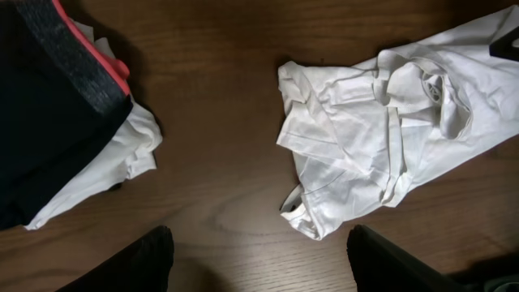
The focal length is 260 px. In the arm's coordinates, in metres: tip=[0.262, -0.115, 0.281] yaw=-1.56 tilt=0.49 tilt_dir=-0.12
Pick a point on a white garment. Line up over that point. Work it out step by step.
White garment: pixel (393, 118)
Spot straight below the gripper: (247, 174)
Error right in the picture ≈ 0.221 m
Error up in the picture ≈ 0.087 m
Picture right, in the arm's axes = (cos(yaw), sin(yaw)) = (cos(-1.56), sin(-1.56)) = (0.011, -1.000)
Picture up, in the arm's axes = (-sin(yaw), cos(yaw)) = (1.000, 0.011)
Move = error right × picture right + error up × picture up = 0.221 × (0.011, -1.000) + 0.087 × (1.000, 0.011) = (0.089, -0.220) m
Target = tip + move = (0.262, -0.115) + (0.089, -0.220) = (0.351, -0.335) m
Length of the move = √(0.089² + (-0.220)²) = 0.237 m
Lined up already (within 0.02 m)? 0.237 ≥ 0.02, so no
